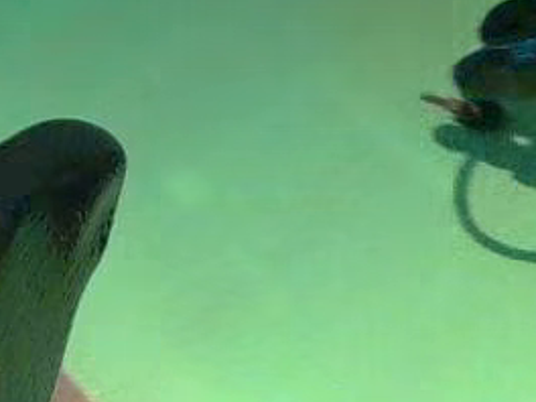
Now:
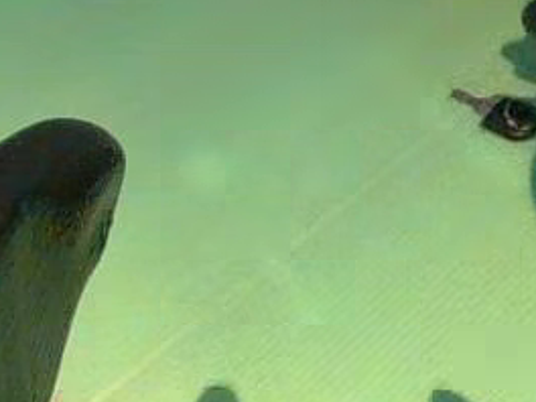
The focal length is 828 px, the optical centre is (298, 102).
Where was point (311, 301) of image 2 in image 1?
[278, 300]
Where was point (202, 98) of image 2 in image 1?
[177, 126]
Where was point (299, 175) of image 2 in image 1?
[265, 192]
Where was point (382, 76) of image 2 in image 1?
[338, 102]
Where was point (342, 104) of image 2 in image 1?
[302, 129]
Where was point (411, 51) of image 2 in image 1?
[362, 80]
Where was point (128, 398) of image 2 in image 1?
[120, 389]
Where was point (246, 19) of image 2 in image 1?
[215, 54]
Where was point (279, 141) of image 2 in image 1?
[247, 162]
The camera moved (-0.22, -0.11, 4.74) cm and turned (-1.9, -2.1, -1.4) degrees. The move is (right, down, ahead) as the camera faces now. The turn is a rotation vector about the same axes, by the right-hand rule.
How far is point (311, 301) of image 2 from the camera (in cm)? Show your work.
Match in image 1: (278, 300)
Lens distortion: small
Corrected for the turn = (278, 300) rotated by (1.9, 2.1, 1.4) degrees = (304, 271)
Disparity in y = 271 - 301 = -30 px
Pixels from centre = 271 - 102 = 169 px
Depth = (focal length * move down - pixels from centre * move ahead) / disparity = (828 * (-0.11) - 169 * 4.74) / (-30) = (-91.08 - 801.06) / (-30) = -892.14 / (-30) = 29.7 cm
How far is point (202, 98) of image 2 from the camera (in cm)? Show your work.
Match in image 1: (177, 126)
Lens distortion: small
Corrected for the turn = (177, 126) rotated by (1.9, 2.1, 1.4) degrees = (208, 96)
Disparity in x = 208 - 202 = 6 px, too small to triangulate
Estimated depth ~ 37.4 cm
